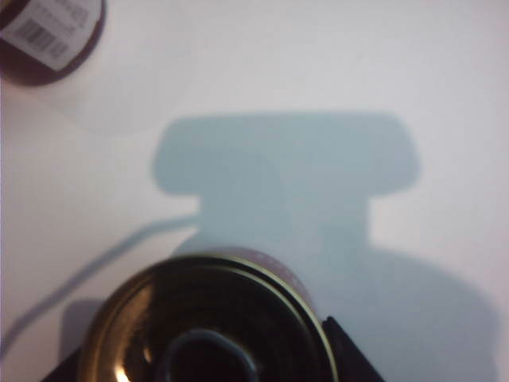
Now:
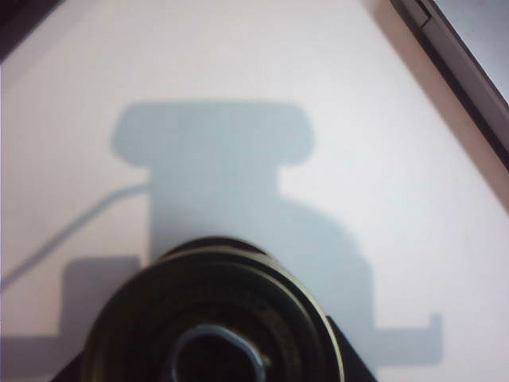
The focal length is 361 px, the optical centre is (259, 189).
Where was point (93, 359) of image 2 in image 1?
on the gripper
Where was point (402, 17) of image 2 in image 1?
out of view
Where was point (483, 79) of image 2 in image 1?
out of view
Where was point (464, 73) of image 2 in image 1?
out of view
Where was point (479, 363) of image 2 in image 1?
out of view
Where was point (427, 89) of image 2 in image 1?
out of view
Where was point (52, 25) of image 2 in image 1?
out of view
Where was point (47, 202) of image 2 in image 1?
out of view
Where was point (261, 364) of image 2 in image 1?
moved
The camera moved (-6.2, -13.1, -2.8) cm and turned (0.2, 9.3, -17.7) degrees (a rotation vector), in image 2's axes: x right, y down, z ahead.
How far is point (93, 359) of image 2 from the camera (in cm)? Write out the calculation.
In image 1: it moves with the camera, so can't triangulate
Depth ~ 7.9 cm
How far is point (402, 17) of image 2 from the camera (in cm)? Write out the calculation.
In image 1: out of view, so can't triangulate
Depth ~ 16.6 cm
